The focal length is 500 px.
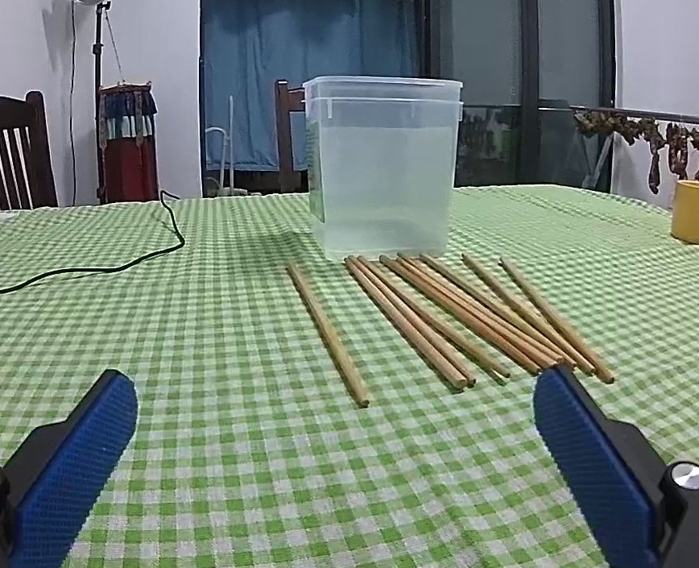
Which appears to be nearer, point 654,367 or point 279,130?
point 654,367

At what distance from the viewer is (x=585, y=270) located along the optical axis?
459mm

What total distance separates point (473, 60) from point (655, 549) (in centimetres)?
262.1

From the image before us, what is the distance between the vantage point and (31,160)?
972 millimetres

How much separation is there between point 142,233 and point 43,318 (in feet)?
0.886

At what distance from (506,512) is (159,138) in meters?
2.027

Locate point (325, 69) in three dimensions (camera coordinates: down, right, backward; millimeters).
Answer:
(-1479, -159, -3206)

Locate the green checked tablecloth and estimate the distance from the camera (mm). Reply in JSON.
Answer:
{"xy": [193, 457], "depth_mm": 205}

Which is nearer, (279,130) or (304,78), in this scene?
(279,130)

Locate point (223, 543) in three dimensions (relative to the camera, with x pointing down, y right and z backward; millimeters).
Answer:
(96, -45, -160)

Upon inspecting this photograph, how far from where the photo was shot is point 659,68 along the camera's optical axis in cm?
239.3

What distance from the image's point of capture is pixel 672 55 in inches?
89.04

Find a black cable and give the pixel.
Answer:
[40,275]

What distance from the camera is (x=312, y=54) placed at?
10.297 ft

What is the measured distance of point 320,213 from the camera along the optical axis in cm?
49.4

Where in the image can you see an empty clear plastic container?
(382,166)

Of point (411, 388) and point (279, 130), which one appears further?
point (279, 130)

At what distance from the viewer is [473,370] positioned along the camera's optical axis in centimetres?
28.6

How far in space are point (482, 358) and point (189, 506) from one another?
190 mm

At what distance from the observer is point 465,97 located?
2.385 m
